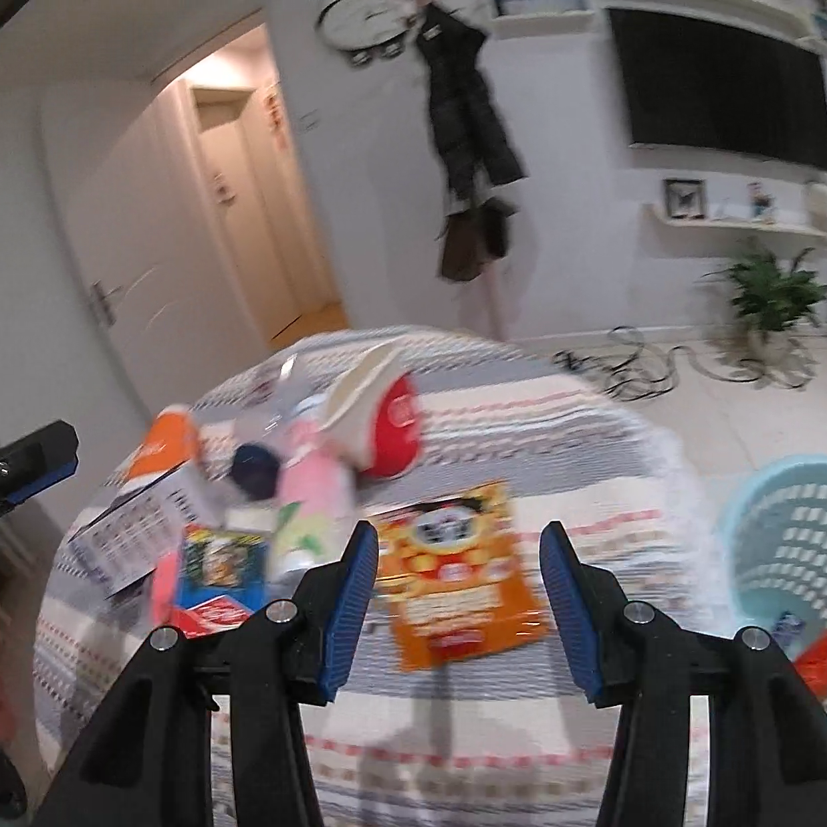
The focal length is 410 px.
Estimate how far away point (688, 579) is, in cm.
18.2
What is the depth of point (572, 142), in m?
1.277
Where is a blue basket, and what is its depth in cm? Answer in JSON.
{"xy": [788, 547], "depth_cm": 33.8}
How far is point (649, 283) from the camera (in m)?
1.605
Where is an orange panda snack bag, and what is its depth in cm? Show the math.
Pixel: (450, 580)
Opposite edges: (380, 600), (519, 559)
Apparent size = √((519 - 380)² + (600 - 559)²) = 145 px
True size ≈ 7.8 cm
Distance from the camera = focal length × true size / apparent size = 410 × 7.8 / 145 = 22.1 cm
